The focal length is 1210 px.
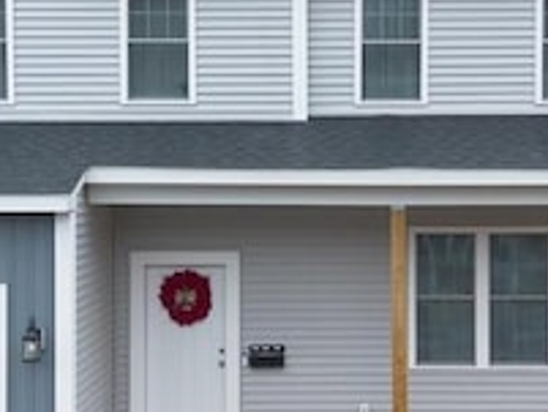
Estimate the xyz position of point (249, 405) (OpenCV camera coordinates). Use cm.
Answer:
(-21, 178, 1088)

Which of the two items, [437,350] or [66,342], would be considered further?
[437,350]

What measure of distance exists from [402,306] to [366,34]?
2991 mm

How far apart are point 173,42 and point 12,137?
172 cm

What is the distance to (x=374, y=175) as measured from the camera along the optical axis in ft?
31.1

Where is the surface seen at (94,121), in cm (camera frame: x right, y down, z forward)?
(-163, -77, 1111)

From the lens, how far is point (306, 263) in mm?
10871

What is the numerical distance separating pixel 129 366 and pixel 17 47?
3056 mm

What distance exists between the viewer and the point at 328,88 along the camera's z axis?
11.3m

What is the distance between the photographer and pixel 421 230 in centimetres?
1084

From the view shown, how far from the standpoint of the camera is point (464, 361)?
35.5ft

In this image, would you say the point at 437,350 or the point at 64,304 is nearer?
the point at 64,304

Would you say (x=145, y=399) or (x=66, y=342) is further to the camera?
(x=145, y=399)

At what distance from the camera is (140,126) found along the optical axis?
1100 centimetres

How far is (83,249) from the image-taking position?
959 cm

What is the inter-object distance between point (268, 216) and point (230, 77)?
1.37m

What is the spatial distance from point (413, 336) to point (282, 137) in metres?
2.15

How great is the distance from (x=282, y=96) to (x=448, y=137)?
5.40 ft

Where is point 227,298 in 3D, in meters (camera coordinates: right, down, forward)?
(-0.41, 0.83, 10.87)

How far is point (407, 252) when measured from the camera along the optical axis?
10629 millimetres

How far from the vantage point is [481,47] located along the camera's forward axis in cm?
1124
